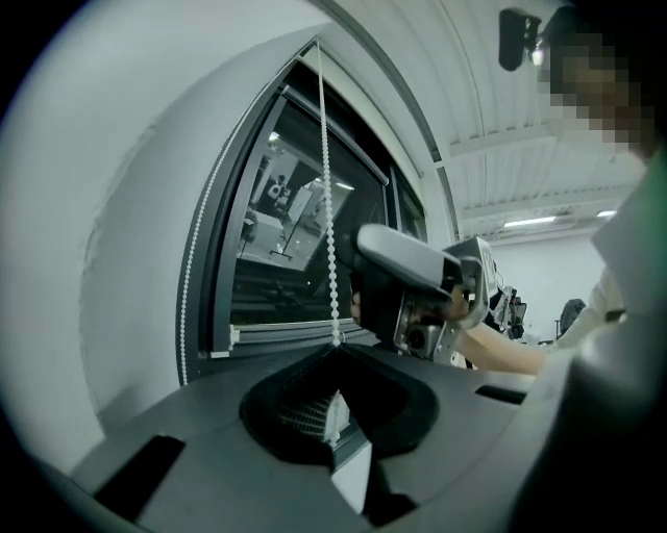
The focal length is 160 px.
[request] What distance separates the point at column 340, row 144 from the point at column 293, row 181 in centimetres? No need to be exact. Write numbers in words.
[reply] thirty-one centimetres
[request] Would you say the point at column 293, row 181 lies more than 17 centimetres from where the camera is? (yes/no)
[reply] yes
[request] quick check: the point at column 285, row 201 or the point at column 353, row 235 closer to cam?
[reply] the point at column 353, row 235
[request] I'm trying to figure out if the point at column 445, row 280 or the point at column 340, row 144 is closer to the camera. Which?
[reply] the point at column 445, row 280
